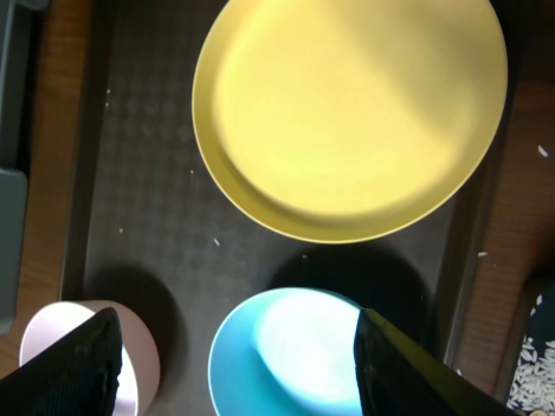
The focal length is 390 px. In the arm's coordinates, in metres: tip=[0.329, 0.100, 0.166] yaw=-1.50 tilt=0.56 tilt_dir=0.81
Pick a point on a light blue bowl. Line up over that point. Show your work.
Light blue bowl: at (282, 357)
Where the gripper would land: (335, 250)
Offset right in the image ≈ -0.036 m
Offset up in the image ≈ -0.077 m
Image right, in the arm's axes = (cos(yaw), sin(yaw)) = (cos(-1.50), sin(-1.50)) = (0.071, -0.997)
Image up, in the arm's axes = (-sin(yaw), cos(yaw)) = (0.997, 0.071)
Move = offset right × image right + offset up × image up = -0.036 × (0.071, -0.997) + (-0.077) × (0.997, 0.071) = (-0.079, 0.030) m
New position = tip + move = (0.329, 0.100) + (-0.079, 0.030) = (0.250, 0.130) m
Length of the move = √((-0.079)² + 0.030²) = 0.085 m
Already lined up (within 0.02 m)? 0.085 ≥ 0.02, so no
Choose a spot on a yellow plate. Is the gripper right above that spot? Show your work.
Yellow plate: at (350, 78)
Where the gripper would land: (335, 250)
Offset right in the image ≈ 0.009 m
Offset up in the image ≈ 0.111 m
Image right, in the arm's axes = (cos(yaw), sin(yaw)) = (cos(-1.50), sin(-1.50)) = (0.071, -0.997)
Image up, in the arm's axes = (-sin(yaw), cos(yaw)) = (0.997, 0.071)
Move = offset right × image right + offset up × image up = 0.009 × (0.071, -0.997) + 0.111 × (0.997, 0.071) = (0.111, -0.001) m
New position = tip + move = (0.329, 0.100) + (0.111, -0.001) = (0.440, 0.099) m
Length of the move = √(0.111² + (-0.001)²) = 0.111 m
Lined up (within 0.02 m)? 0.111 ≥ 0.02, so no
